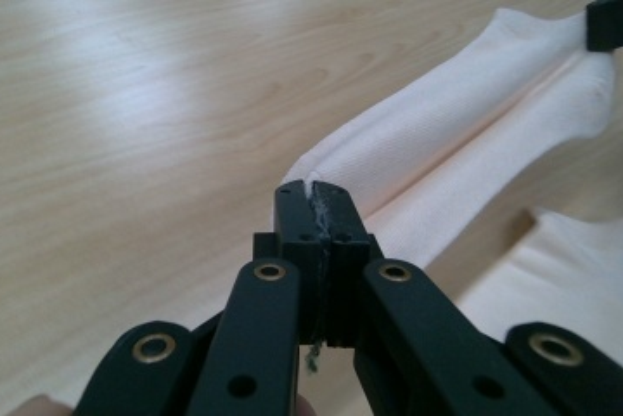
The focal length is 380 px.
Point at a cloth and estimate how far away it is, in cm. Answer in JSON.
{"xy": [423, 158], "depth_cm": 14.0}
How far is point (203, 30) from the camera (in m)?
0.296
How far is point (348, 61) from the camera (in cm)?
29.1
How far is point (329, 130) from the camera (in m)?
0.239
